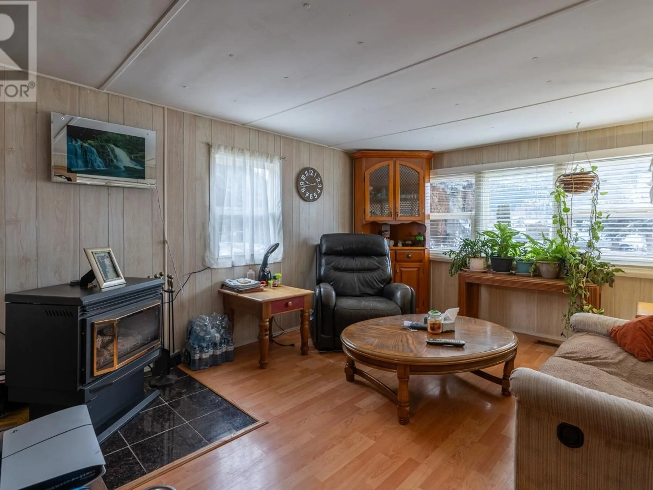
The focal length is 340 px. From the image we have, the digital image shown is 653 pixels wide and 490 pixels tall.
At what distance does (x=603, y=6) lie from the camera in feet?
5.16

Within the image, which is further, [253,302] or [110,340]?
[253,302]

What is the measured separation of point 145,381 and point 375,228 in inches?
132

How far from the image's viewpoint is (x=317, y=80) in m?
2.35

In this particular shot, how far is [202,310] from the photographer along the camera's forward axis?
3154 millimetres

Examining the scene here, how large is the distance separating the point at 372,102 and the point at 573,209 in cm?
259

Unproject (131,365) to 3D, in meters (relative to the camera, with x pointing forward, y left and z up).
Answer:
(2.12, 1.25, -0.77)

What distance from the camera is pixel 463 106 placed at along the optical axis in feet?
9.51

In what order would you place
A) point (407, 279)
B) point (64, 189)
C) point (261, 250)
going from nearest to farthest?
point (64, 189) → point (261, 250) → point (407, 279)

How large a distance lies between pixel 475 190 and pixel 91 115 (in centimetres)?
416

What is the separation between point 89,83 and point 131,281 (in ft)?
4.77

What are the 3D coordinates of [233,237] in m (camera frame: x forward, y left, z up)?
(3.34, 0.93, 0.07)

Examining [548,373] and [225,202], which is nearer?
[548,373]

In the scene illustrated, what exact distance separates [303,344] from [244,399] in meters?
0.91

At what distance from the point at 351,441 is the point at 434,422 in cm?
58

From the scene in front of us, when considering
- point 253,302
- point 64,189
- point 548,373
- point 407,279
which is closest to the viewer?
point 548,373

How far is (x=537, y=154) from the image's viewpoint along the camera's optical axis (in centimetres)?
391

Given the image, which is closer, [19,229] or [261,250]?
[19,229]

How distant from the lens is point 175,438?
6.31 feet

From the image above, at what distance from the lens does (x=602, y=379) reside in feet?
5.77

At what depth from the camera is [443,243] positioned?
15.4 feet

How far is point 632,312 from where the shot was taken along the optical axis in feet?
11.1

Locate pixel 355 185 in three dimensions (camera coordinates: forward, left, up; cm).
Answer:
(461, -40, 82)
